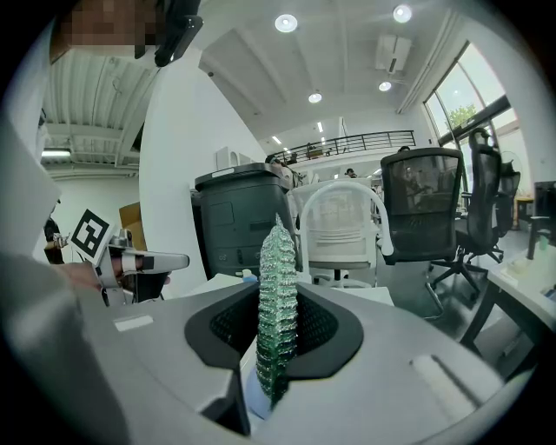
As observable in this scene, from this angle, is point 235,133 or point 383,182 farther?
point 235,133

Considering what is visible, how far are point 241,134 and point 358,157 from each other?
4.65m

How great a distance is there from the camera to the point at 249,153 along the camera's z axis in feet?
9.10

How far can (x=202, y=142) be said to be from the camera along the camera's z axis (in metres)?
1.72

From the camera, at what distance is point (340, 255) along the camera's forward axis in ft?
2.39

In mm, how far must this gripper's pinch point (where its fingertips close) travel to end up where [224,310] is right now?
53

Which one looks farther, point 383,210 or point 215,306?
point 383,210

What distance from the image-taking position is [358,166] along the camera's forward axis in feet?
15.70

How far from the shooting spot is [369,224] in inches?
26.76

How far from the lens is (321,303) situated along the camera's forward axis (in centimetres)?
6.7

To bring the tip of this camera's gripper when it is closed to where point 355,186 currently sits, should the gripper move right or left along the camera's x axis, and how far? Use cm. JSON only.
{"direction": "right", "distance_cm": 16.9}

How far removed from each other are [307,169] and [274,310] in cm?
598.5

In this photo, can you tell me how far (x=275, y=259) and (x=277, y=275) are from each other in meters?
0.01

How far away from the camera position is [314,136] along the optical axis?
5.29 meters

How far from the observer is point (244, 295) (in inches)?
2.98

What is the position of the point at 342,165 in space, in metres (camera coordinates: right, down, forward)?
(2.672, -2.188, 4.988)

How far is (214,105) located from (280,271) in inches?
122.62

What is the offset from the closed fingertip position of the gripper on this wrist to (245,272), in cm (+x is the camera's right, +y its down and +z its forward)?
(-10.7, 13.2, 30.5)

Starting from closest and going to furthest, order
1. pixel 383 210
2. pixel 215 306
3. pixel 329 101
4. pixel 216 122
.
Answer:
1. pixel 215 306
2. pixel 383 210
3. pixel 216 122
4. pixel 329 101

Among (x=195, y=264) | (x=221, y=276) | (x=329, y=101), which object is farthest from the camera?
(x=329, y=101)

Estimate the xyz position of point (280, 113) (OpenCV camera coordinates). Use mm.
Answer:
(35, -4495, 4773)

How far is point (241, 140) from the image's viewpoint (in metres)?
2.58

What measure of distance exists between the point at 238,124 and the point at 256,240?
3.05m

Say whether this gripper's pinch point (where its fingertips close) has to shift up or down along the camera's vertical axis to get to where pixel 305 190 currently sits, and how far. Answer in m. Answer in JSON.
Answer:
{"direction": "up", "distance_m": 0.204}

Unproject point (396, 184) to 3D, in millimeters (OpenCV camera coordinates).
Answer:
(596, -166, 523)

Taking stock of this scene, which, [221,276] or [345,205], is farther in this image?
[345,205]

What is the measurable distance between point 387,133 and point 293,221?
6460 millimetres
